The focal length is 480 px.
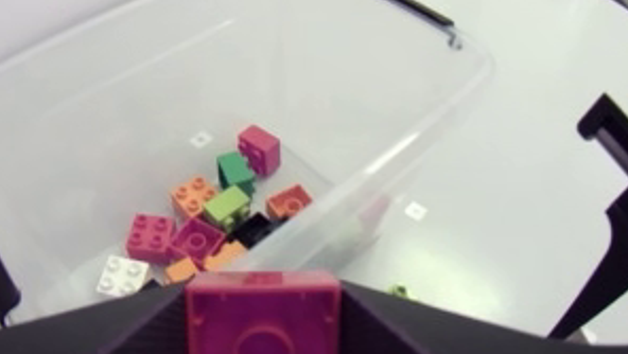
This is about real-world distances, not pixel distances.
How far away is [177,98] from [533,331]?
331 millimetres

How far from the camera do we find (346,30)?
1.095 ft

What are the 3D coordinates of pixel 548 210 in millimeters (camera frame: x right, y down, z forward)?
(229, 34, 429)

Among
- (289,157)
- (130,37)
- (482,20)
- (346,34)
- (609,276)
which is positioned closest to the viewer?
(609,276)

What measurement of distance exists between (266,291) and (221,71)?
0.915 feet

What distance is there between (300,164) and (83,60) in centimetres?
22.2

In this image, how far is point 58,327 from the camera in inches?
2.33

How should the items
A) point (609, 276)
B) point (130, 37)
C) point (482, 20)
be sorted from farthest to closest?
point (482, 20)
point (130, 37)
point (609, 276)

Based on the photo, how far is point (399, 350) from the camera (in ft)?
0.205

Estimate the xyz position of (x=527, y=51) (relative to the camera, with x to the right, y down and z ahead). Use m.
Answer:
(0.298, -0.169, 0.604)

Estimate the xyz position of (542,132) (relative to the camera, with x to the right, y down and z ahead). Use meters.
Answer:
(0.259, -0.048, 0.501)

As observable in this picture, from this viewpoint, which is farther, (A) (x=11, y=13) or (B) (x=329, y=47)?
(A) (x=11, y=13)

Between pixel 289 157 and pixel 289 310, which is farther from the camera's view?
pixel 289 157

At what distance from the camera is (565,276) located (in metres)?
0.384

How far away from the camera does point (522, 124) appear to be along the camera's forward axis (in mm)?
505

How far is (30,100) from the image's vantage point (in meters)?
0.242

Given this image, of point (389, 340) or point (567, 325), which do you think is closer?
point (389, 340)

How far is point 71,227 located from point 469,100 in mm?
276

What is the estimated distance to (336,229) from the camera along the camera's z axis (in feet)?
0.651

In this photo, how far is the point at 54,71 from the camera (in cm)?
24.4

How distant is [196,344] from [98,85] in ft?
0.757

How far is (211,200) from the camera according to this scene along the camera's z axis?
368mm

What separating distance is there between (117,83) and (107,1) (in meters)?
0.364
